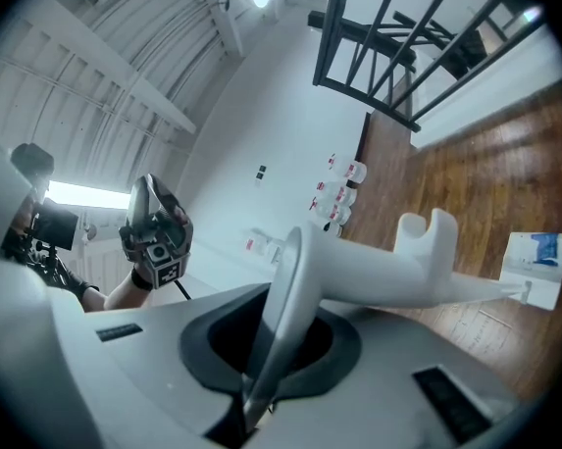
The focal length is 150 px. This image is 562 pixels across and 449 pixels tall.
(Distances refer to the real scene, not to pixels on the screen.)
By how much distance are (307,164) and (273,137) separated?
677 mm

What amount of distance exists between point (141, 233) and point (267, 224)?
79.06 inches

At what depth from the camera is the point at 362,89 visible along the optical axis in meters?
1.88

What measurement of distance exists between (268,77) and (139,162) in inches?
100.29

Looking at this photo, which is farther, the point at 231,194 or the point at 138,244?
the point at 231,194

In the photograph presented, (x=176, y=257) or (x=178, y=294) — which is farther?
(x=178, y=294)

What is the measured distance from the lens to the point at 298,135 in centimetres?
204.1

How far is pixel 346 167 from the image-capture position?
178.2 cm

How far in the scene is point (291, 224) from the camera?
86.07 inches

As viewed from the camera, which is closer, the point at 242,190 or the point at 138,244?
the point at 138,244

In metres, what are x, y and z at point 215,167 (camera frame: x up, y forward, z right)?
(0.896, 2.084, -1.035)

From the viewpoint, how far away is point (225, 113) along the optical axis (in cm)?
196.4

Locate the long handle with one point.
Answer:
(409, 268)

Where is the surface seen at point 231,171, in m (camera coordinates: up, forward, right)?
(0.818, 2.100, -0.754)

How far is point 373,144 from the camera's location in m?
1.71

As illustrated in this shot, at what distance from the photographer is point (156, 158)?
5.772 feet

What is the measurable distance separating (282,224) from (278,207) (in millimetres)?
258

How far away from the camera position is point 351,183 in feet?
6.76
